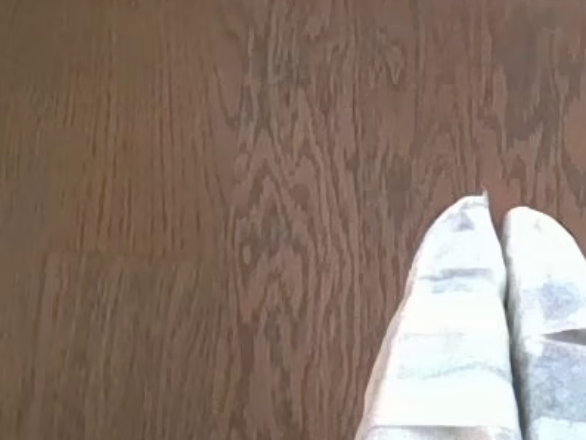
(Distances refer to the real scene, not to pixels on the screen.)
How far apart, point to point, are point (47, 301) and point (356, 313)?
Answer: 21.6 centimetres
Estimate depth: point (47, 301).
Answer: 68.8 centimetres
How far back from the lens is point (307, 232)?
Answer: 68.6 centimetres
